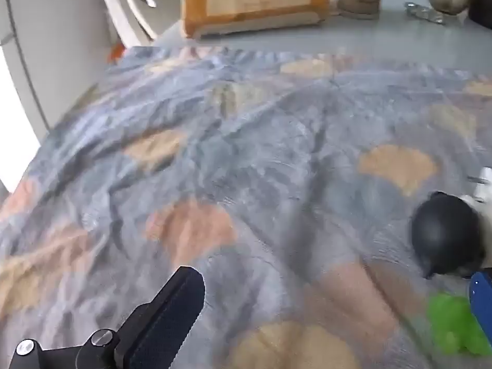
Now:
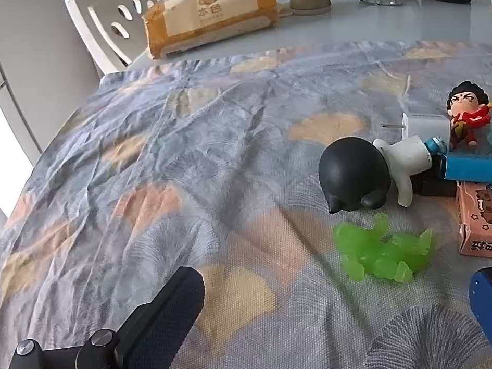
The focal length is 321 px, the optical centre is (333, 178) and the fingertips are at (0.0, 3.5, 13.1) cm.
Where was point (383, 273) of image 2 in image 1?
[479, 349]
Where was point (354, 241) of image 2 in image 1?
[447, 312]
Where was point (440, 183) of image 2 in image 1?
out of view
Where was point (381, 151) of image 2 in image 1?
[475, 213]
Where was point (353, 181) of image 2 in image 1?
[453, 247]
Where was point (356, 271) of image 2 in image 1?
[443, 341]
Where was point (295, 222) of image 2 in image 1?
[379, 280]
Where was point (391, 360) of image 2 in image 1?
out of view
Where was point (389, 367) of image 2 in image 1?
out of view
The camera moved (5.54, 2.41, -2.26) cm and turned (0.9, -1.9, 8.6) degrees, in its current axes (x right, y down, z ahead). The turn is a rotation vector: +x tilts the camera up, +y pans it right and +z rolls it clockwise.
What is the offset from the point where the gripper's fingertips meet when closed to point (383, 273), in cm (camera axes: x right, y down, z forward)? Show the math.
Same point in image 1: (479, 349)
Lens distortion: too large to triangulate
Depth ≈ 13.4 cm
Right of the camera ≈ 2.2 cm
Down from the camera ≈ 4.1 cm
Offset = (right, down, depth) - fingertips = (2.2, 4.1, 13.4) - (0.0, 3.5, 13.1) = (2.2, 0.6, 0.3) cm
Is that point where the fingertips would close? maybe
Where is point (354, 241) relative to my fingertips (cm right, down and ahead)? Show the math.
Same point in image 1: (447, 312)
Lens distortion: too large to triangulate
Depth ≈ 14.4 cm
Right of the camera = (x - centre x) * depth / focal length = (354 - 333) * 14.4 / 321 = 0.9 cm
Down from the camera = (y - centre y) * depth / focal length = (241 - 178) * 14.4 / 321 = 2.8 cm
Offset = (right, down, depth) - fingertips = (0.9, 2.8, 14.4) - (0.0, 3.5, 13.1) = (0.9, -0.7, 1.3) cm
Is that point where the fingertips would close? maybe
